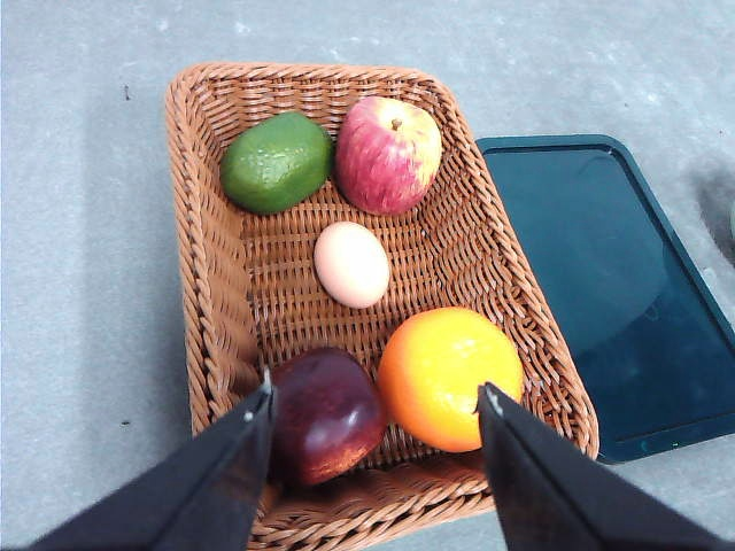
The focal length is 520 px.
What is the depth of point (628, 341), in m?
0.383
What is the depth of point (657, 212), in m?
0.454
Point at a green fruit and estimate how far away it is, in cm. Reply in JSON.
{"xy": [277, 163], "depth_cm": 31.8}
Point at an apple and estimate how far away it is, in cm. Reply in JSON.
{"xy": [388, 140], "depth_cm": 32.2}
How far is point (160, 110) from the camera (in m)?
0.399
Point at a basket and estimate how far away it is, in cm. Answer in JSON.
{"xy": [258, 309], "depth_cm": 32.3}
